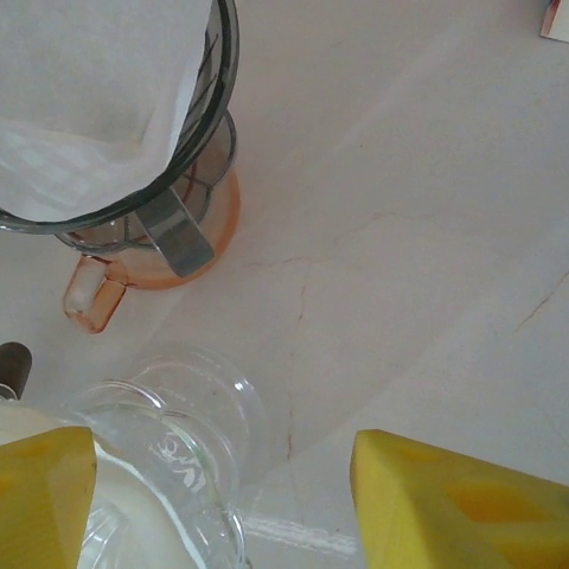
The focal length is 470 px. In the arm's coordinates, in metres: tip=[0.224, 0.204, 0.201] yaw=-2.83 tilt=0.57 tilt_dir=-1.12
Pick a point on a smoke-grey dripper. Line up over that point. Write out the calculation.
Smoke-grey dripper: pixel (209, 129)
Spot straight below the gripper: (250, 371)
Error right in the picture ≈ -0.006 m
Error up in the picture ≈ 0.080 m
Picture right, in the arm's axes = (cos(yaw), sin(yaw)) = (cos(-2.83), sin(-2.83)) = (-0.952, -0.307)
Picture up, in the arm's axes = (-sin(yaw), cos(yaw)) = (0.307, -0.952)
Move = error right × picture right + error up × picture up = -0.006 × (-0.952, -0.307) + 0.080 × (0.307, -0.952) = (0.030, -0.074) m
New position = tip + move = (0.224, 0.204) + (0.030, -0.074) = (0.254, 0.130) m
Length of the move = √(0.030² + (-0.074)²) = 0.080 m
Lined up to begin with (within 0.02 m)? 0.080 ≥ 0.02, so no
